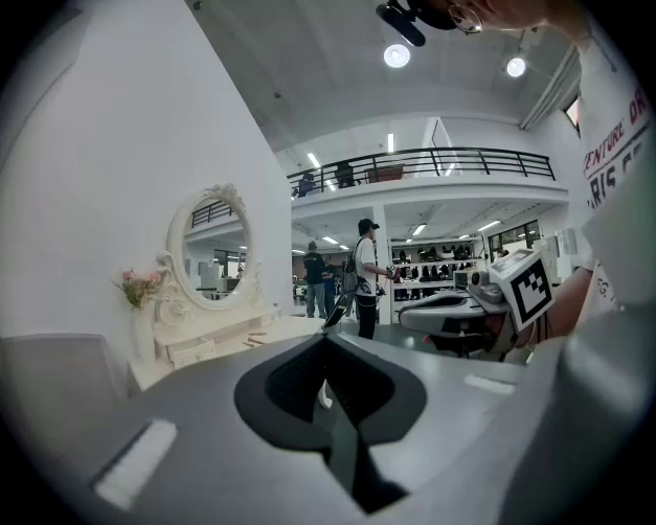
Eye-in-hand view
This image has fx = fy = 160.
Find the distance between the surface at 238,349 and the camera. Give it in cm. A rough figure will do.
~58 centimetres
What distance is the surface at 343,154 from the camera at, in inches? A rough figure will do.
~187 inches
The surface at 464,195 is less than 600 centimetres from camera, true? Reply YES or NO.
YES
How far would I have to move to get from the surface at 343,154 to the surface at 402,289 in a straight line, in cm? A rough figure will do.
~468 centimetres
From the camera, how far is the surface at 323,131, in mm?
~3791 millimetres
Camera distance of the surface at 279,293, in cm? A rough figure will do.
~129 centimetres
